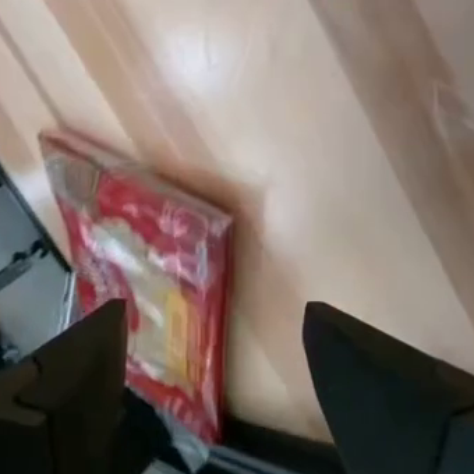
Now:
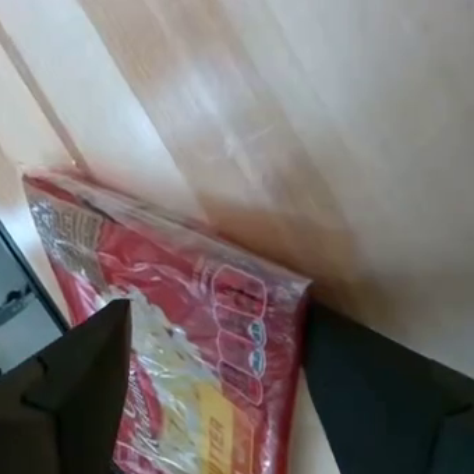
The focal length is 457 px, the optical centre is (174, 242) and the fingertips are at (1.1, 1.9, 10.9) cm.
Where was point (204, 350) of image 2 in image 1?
[168, 265]
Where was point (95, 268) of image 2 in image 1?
[98, 208]
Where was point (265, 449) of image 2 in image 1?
[209, 333]
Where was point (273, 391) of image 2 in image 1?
[212, 290]
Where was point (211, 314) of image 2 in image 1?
[173, 239]
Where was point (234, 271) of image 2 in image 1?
[187, 210]
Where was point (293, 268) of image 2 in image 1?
[228, 207]
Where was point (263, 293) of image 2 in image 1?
[205, 225]
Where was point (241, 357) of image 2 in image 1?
[192, 269]
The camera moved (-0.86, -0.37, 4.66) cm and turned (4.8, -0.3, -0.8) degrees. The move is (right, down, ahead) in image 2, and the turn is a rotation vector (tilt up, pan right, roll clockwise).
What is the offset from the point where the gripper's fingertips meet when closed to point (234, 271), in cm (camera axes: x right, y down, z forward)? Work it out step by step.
In image 1: (187, 210)
Lens distortion: small
With the camera's turn undone = (187, 210) rotated by (-4.8, 0.3, 0.8) degrees = (190, 249)
Parallax in x = 190 - 234 = -44 px
Pixels from centre = 190 - 174 = 16 px
Depth = (focal length * move right - pixels from centre * move ahead) / parallax = (457 * (-0.86) - 16 * 4.66) / (-44) = (-393.02 - 74.56) / (-44) = -467.58 / (-44) = 10.6 cm
Right of the camera = (x - centre x) * depth / focal length = (234 - 174) * 10.6 / 457 = 1.4 cm
Down from the camera = (y - centre y) * depth / focal length = (271 - 242) * 10.6 / 457 = 0.7 cm
From the fingertips = (right, down, depth) - fingertips = (1.4, 0.7, 10.6) - (1.1, 1.9, 10.9) = (0.3, -1.2, -0.3) cm
If I closed now, would that point be between the fingertips? maybe
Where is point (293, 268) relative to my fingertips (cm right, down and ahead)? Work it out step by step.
In image 1: (228, 207)
Lens distortion: small
With the camera's turn undone = (228, 207) rotated by (-4.8, 0.3, 0.8) degrees = (230, 246)
Parallax in x = 230 - 293 = -63 px
Pixels from centre = 230 - 174 = 56 px
Depth = (focal length * move right - pixels from centre * move ahead) / parallax = (457 * (-0.86) - 56 * 4.66) / (-63) = (-393.02 - 260.96) / (-63) = -653.98 / (-63) = 10.4 cm
Right of the camera = (x - centre x) * depth / focal length = (293 - 174) * 10.4 / 457 = 2.7 cm
Down from the camera = (y - centre y) * depth / focal length = (268 - 242) * 10.4 / 457 = 0.6 cm
From the fingertips = (right, down, depth) - fingertips = (2.7, 0.6, 10.4) - (1.1, 1.9, 10.9) = (1.6, -1.3, -0.5) cm
If I closed now, would that point be between the fingertips? maybe
